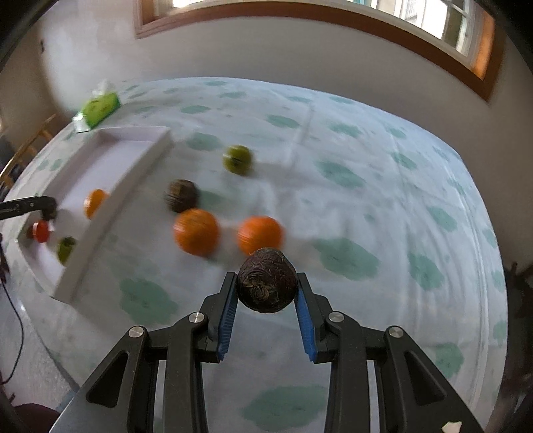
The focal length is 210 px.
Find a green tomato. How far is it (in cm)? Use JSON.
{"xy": [238, 159], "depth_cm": 22.8}
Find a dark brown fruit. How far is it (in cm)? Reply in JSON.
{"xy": [182, 195], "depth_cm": 20.1}
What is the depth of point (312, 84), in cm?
59.5
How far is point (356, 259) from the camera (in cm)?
19.1
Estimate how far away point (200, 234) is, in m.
0.17
